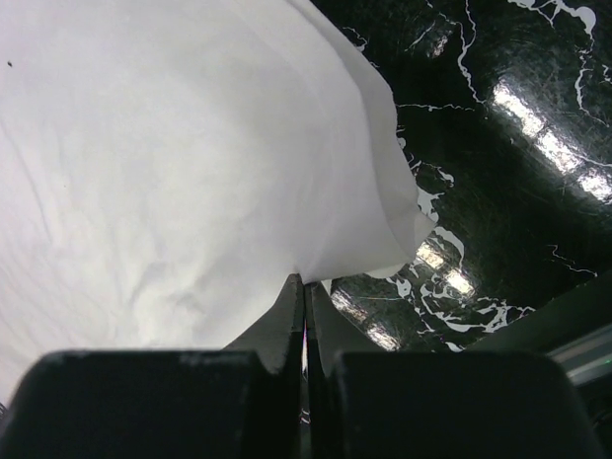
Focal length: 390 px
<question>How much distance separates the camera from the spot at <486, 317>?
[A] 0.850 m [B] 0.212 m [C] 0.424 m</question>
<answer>B</answer>
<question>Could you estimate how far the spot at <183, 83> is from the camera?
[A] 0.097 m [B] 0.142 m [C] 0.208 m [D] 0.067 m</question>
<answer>C</answer>
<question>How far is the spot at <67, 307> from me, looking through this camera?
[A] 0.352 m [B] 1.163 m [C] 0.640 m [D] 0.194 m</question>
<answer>A</answer>
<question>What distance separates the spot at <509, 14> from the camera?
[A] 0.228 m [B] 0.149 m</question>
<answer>B</answer>
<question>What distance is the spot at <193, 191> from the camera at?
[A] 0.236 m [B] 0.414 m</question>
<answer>A</answer>
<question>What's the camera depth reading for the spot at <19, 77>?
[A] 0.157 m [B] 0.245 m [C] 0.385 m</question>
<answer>B</answer>
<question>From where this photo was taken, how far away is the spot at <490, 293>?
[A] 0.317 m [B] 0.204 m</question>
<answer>B</answer>
